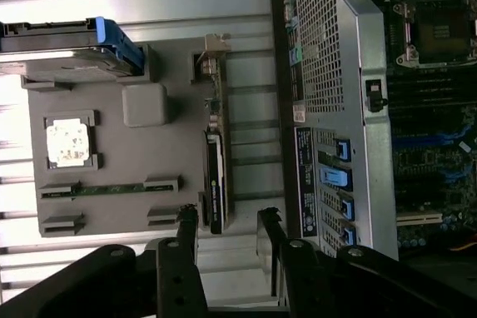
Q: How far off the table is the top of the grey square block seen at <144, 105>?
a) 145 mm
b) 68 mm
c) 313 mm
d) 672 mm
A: a
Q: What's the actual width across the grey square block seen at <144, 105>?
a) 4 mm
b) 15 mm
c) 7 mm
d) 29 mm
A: d
